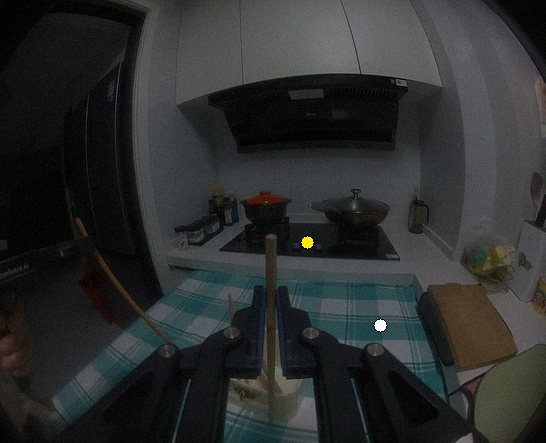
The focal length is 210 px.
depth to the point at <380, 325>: 47.0 centimetres.
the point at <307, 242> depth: 91.1 centimetres.
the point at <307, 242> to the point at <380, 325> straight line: 50.7 centimetres.
